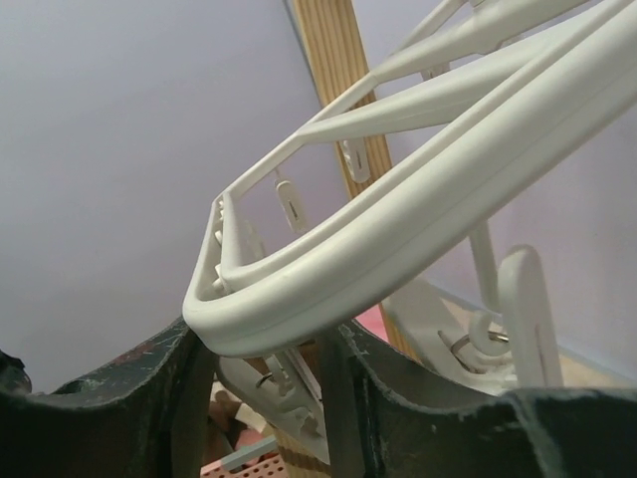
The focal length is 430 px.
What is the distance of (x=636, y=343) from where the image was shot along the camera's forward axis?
1.801ft

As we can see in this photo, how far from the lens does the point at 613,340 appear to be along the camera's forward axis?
0.576 metres

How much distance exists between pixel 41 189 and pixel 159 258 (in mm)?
264

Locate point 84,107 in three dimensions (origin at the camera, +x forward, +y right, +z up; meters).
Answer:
(0.787, -0.451, 0.254)

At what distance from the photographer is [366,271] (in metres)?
0.090

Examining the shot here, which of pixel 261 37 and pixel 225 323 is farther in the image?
pixel 261 37

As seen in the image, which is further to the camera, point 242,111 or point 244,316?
point 242,111

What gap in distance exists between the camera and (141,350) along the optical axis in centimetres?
9.1

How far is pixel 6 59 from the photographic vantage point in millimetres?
726

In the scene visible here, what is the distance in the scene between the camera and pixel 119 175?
0.832m

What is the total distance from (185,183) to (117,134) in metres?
0.162

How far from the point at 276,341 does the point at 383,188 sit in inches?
1.60

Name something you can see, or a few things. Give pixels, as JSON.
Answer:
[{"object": "white clip", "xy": [285, 393]}]

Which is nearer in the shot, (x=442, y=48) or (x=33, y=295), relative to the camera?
(x=442, y=48)

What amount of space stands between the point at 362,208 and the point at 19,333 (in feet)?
3.185

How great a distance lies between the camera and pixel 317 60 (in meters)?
0.381

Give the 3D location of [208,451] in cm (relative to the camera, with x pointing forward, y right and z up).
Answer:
(59.1, -15.6, -30.0)

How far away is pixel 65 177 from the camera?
0.797m
